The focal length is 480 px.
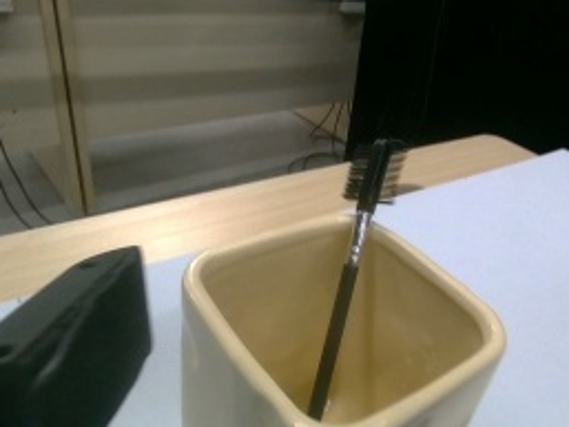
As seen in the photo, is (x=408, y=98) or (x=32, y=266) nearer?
(x=32, y=266)

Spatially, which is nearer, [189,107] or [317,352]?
[317,352]

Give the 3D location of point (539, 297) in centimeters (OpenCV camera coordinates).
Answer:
(18.1, 6.0, 32.7)

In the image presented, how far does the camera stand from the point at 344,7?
165.4 centimetres

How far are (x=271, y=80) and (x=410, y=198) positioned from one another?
1296 millimetres

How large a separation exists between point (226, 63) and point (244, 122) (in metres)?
0.354

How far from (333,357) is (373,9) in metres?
1.236

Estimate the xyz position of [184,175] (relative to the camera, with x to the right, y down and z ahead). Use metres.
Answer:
(-0.355, -0.133, 1.768)

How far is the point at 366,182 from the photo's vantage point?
0.180m

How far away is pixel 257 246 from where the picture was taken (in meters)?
0.165

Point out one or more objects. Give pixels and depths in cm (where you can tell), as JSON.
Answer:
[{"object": "thin brush", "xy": [350, 277], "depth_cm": 17.5}, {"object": "square beige cup", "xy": [342, 357]}]

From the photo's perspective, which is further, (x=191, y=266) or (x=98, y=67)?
(x=98, y=67)

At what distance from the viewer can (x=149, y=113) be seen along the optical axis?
1447 millimetres

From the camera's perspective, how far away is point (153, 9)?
51.71 inches

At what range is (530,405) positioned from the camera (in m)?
0.247

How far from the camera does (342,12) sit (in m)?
1.661

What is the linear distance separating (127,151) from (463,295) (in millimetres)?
1529

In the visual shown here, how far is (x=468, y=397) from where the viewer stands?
0.133 meters
